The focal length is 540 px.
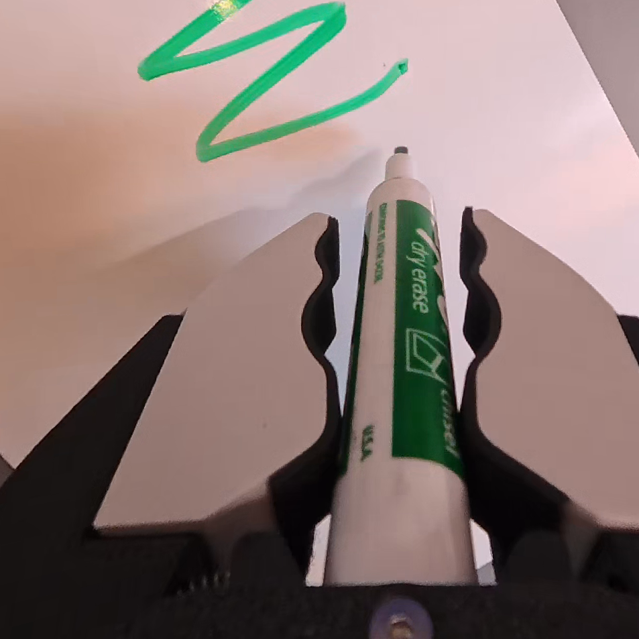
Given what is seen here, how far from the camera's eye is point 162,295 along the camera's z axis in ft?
0.605

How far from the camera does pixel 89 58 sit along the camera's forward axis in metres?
0.162

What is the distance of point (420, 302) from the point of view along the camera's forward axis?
0.091 meters

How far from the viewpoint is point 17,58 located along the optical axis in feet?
0.537

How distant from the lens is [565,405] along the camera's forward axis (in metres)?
0.074

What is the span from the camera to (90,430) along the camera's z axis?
82mm

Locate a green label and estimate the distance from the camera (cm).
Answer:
(402, 342), 8.3 cm

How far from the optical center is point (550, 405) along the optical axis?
74 mm

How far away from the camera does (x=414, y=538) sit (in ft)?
0.208
